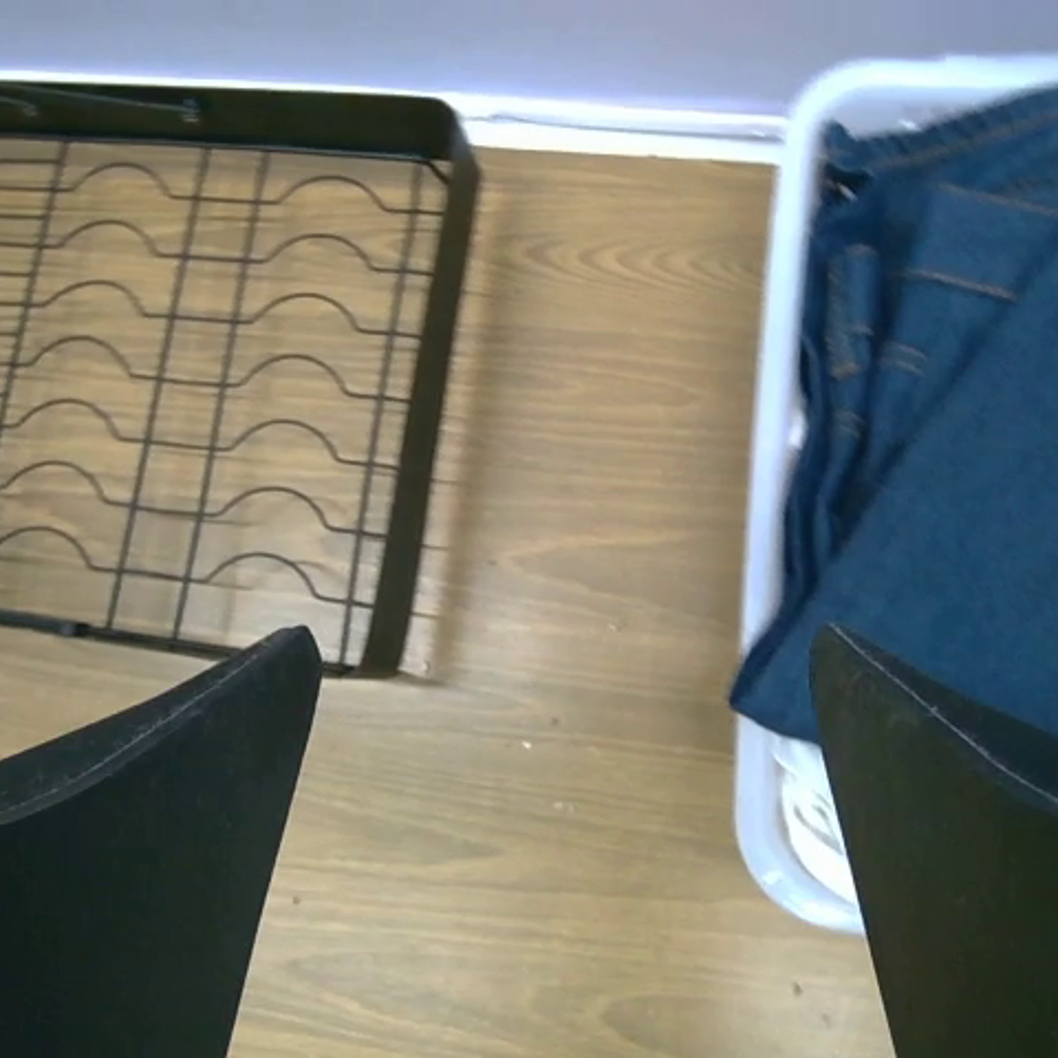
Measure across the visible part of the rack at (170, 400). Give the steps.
Physical size: about 29.7 cm
Edge pixels: (155, 646), (183, 89)
Apparent size = sqrt((183 - 155)^2 + (646 - 89)^2) = 558 px
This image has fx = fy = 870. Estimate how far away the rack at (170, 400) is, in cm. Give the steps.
Depth = focal length * physical size / apparent size = 870 * 29.7 / 558 = 46.3 cm
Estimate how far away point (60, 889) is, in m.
0.078
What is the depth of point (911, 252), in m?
0.347
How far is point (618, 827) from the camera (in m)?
0.421
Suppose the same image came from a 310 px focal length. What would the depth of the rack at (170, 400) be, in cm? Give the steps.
Depth = focal length * physical size / apparent size = 310 * 29.7 / 558 = 16.5 cm
